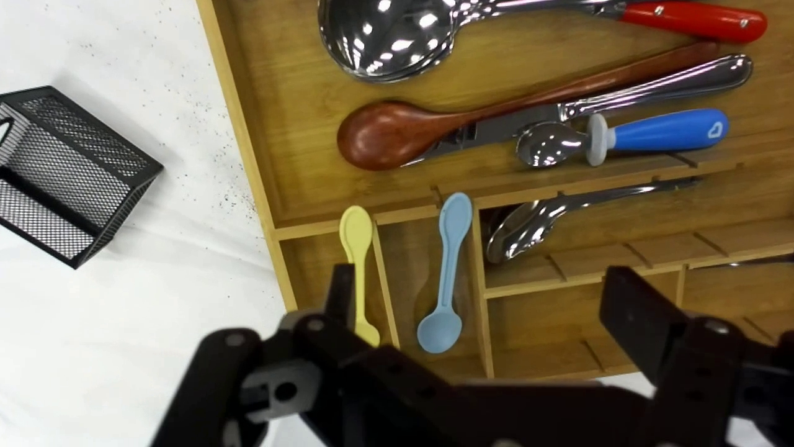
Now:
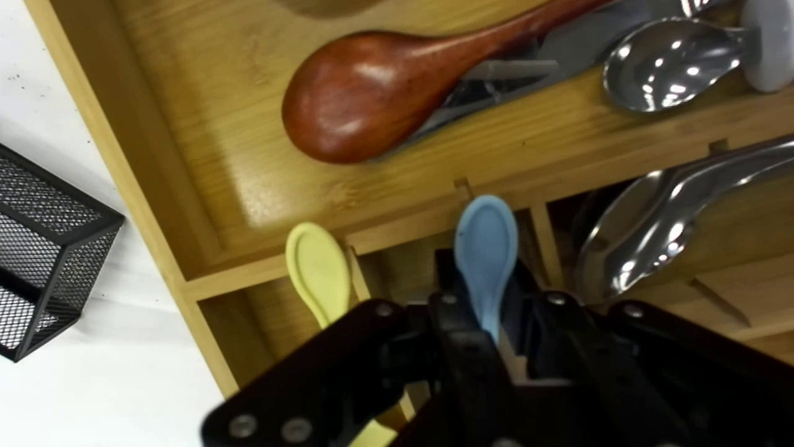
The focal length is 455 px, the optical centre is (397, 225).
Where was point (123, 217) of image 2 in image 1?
[163, 167]
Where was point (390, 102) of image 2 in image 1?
[404, 143]
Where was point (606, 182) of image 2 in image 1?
[509, 203]
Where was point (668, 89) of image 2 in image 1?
[545, 157]
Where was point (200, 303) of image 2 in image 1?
[280, 241]
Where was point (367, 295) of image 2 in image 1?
[379, 248]
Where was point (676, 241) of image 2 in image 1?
[540, 235]
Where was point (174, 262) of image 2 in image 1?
[270, 217]
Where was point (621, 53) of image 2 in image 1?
[529, 133]
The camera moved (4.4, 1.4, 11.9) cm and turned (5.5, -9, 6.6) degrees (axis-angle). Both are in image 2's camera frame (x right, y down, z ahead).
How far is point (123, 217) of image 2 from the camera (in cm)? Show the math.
In image 1: (163, 167)
Lens distortion: small
With the camera's turn undone = (163, 167) rotated by (-5.5, 9, -6.6) degrees = (246, 235)
Parallax in x = 246 - 123 = 123 px
Pixels from centre = 246 - 397 = -151 px
Depth = (focal length * move right - pixels from centre * move ahead) / parallax = (455 * 4.4 - (-151) * 11.9) / 123 = (2002 - (-1796.9)) / 123 = 3798.9 / 123 = 30.9 cm
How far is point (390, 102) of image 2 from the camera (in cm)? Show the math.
In image 1: (404, 143)
Lens distortion: small
With the camera's turn undone = (404, 143) rotated by (-5.5, 9, -6.6) degrees = (469, 182)
Parallax in y = 182 - 102 = 80 px
Pixels from centre = 182 - 225 = -43 px
Depth = (focal length * move down - pixels from centre * move ahead) / parallax = (455 * 1.4 - (-43) * 11.9) / 80 = (637 - (-511.7)) / 80 = 1148.7 / 80 = 14.4 cm
